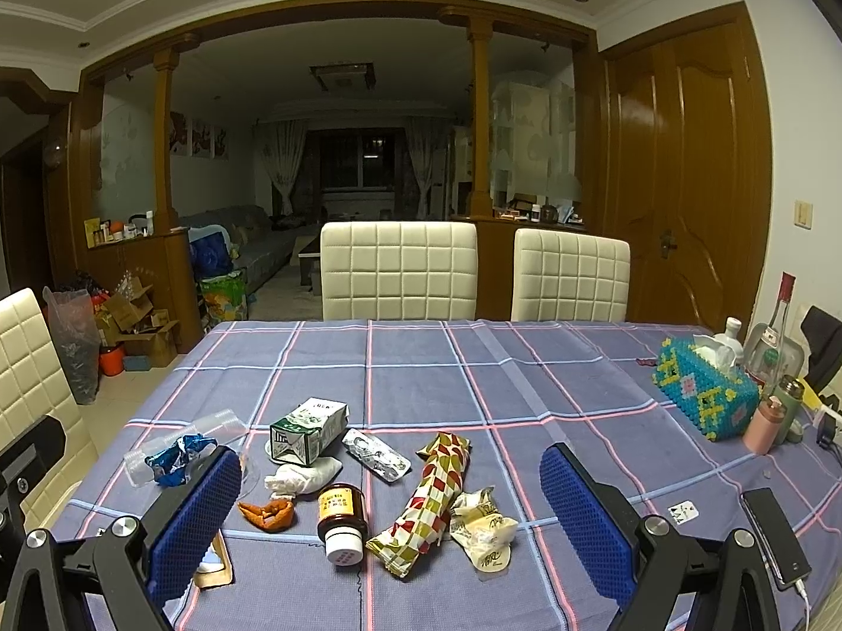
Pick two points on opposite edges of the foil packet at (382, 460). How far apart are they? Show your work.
True size ≈ 8.1 cm
Edge pixels: (345, 433), (404, 476)
Size in the image = √((404 − 345)² + (476 − 433)²) = 73 px
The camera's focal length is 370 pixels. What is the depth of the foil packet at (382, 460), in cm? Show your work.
Depth = focal length × true size / size in the image = 370 × 8.1 / 73 = 41.1 cm
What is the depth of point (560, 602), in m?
0.224
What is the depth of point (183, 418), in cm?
44.8
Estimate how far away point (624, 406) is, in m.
0.479
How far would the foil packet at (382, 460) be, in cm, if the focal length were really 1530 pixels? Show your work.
Depth = focal length × true size / size in the image = 1530 × 8.1 / 73 = 169.8 cm
